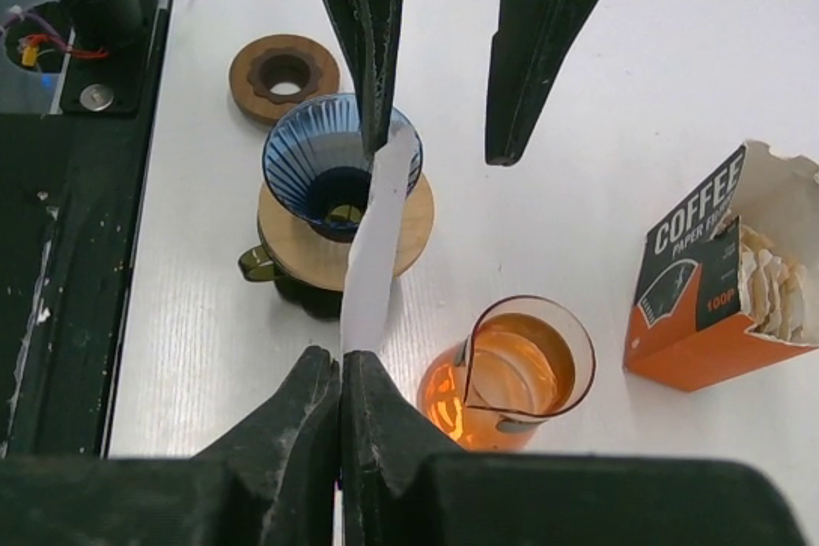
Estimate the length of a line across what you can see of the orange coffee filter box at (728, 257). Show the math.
True size ≈ 15.7 cm
Endpoints: (725, 379), (732, 154)
Apparent size = √((732 - 725)² + (379 - 154)²) = 225 px
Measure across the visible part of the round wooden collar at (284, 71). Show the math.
True size ≈ 9.8 cm
Endpoints: (234, 97), (327, 50)
Apparent size = √((327 - 234)² + (97 - 50)²) = 104 px
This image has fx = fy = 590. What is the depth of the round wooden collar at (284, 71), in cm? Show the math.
Depth = focal length × true size / apparent size = 590 × 9.8 / 104 = 55.6 cm
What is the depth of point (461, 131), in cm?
54.8
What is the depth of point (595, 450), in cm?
44.0
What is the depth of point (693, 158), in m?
0.55
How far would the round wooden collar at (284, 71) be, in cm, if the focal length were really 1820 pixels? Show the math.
Depth = focal length × true size / apparent size = 1820 × 9.8 / 104 = 171.5 cm
